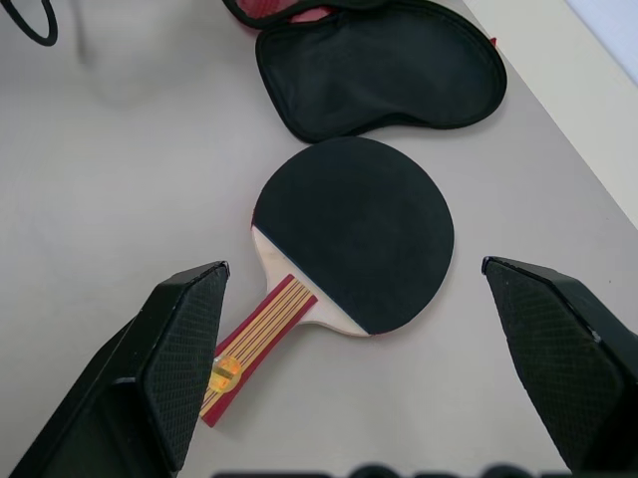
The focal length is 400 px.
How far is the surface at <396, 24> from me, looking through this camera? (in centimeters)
39.7cm
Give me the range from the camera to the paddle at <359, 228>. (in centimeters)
27.5cm
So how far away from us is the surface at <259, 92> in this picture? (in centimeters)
32.3cm
